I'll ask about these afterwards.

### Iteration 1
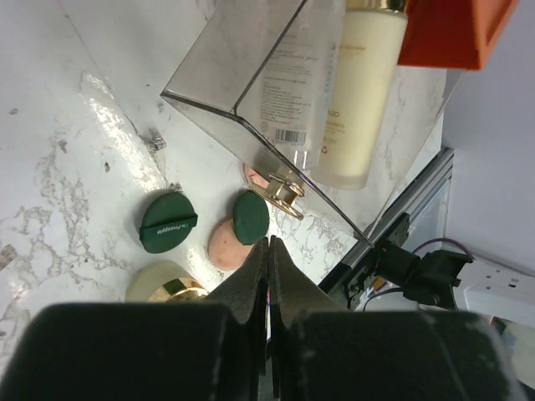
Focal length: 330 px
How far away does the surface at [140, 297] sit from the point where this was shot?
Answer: Around 0.252 meters
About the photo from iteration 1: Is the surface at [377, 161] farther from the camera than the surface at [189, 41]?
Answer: Yes
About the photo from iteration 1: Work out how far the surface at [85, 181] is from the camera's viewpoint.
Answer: Around 0.217 meters

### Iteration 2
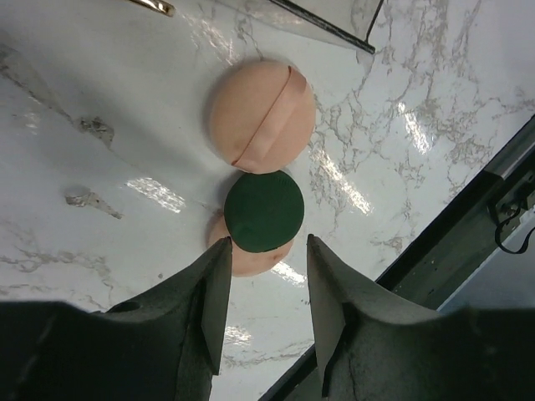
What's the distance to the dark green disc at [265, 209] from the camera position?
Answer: Around 0.190 meters
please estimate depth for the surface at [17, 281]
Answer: Around 0.162 meters
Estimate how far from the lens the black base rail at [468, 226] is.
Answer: Around 0.348 meters
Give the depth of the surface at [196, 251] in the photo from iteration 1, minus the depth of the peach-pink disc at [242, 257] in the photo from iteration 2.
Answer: 0.102 meters
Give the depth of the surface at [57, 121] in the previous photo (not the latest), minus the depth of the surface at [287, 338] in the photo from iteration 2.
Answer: -0.103 meters
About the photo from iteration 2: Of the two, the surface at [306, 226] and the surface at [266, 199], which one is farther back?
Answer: The surface at [306, 226]
